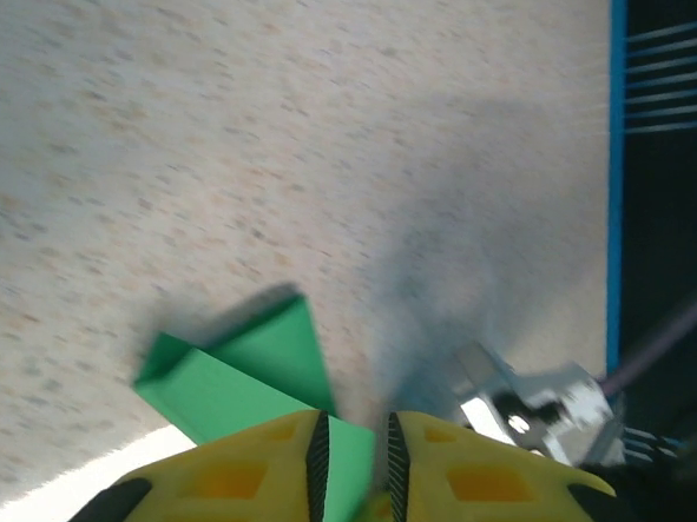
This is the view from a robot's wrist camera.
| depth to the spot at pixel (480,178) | 30.7 cm |
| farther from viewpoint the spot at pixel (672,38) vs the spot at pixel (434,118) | the spot at pixel (672,38) |
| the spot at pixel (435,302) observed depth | 27.7 cm |
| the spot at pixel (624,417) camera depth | 65.7 cm |
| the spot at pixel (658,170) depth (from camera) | 57.2 cm |
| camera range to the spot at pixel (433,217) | 26.9 cm |
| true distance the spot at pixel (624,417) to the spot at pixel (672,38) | 50.7 cm |
